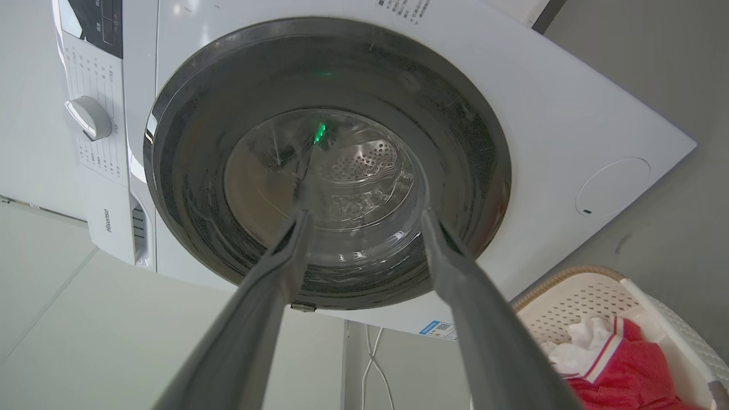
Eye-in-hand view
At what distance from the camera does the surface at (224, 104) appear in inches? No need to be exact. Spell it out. Thirteen inches.
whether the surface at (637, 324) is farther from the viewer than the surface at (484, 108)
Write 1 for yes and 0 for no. 1
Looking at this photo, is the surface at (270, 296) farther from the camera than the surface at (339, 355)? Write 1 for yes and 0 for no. 0
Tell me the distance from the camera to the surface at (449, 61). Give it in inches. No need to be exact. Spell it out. Twelve inches.
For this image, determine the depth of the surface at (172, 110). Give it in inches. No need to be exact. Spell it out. Thirteen inches.
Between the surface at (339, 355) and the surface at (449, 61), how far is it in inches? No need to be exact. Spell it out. Fifty-seven inches.
